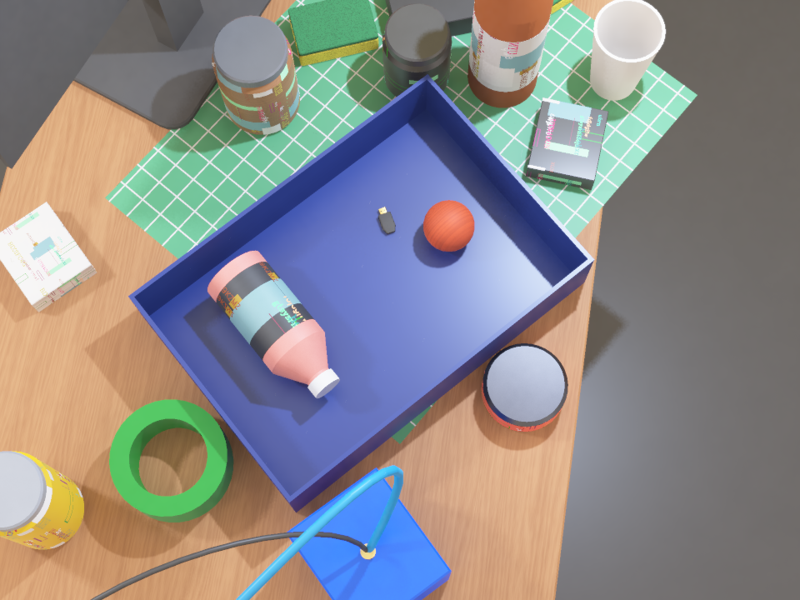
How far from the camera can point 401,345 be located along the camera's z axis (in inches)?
52.59

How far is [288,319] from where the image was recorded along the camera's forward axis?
1278 millimetres

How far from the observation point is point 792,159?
2153 millimetres

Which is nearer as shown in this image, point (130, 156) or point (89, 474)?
point (89, 474)

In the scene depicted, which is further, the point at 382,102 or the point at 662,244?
the point at 662,244

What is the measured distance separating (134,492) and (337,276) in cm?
30.3

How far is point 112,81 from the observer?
55.73 inches

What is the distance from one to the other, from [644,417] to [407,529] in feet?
3.04

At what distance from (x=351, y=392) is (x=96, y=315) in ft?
0.91

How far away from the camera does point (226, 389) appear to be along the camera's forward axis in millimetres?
1324

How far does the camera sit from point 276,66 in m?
1.29

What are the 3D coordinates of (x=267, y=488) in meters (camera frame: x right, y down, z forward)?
(-0.132, 0.188, 1.298)

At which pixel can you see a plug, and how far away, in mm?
[387,221], 1368 mm

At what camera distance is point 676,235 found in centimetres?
211.7

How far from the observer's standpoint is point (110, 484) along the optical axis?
1300 mm

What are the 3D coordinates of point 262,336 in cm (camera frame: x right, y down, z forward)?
(-13.5, 3.6, 127.8)

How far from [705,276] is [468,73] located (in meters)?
0.83

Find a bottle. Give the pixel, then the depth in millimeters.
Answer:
(273, 322), 1275 millimeters

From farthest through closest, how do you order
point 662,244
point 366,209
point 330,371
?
point 662,244, point 366,209, point 330,371
